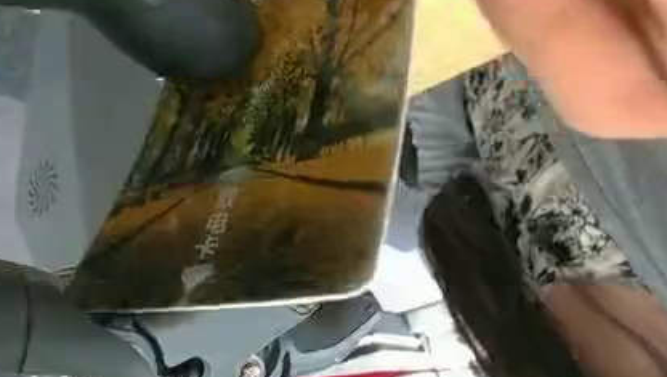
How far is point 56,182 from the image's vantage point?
1.04 meters

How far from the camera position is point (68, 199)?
1.01 meters

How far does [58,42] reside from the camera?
43.11 inches

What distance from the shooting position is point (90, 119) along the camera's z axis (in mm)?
1055

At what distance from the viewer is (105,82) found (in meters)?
1.11

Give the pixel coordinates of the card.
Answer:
(268,167)

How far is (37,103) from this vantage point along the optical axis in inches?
43.72

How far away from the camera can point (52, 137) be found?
1.07 m
